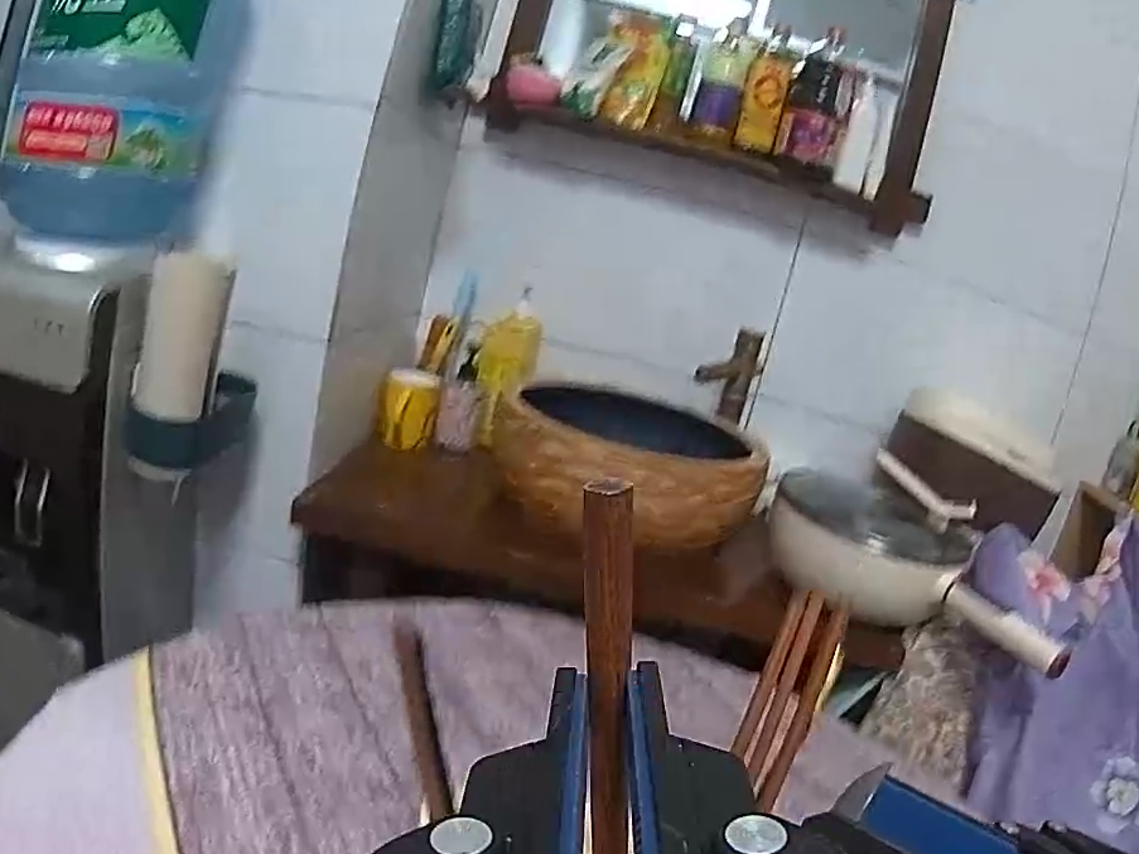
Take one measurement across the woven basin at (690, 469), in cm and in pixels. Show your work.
Real size ≈ 34.6 cm
Edge pixels: (494, 446), (761, 486)
Size in the image = √((761 - 494)² + (486 - 446)²) = 270 px
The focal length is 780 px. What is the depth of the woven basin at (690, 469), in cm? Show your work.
Distance = focal length × real size / size in the image = 780 × 34.6 / 270 = 100.0 cm
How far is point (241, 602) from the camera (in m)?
1.015
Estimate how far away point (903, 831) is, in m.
0.193
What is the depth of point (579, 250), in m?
1.243
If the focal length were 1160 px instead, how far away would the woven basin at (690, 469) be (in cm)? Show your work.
Distance = focal length × real size / size in the image = 1160 × 34.6 / 270 = 148.7 cm
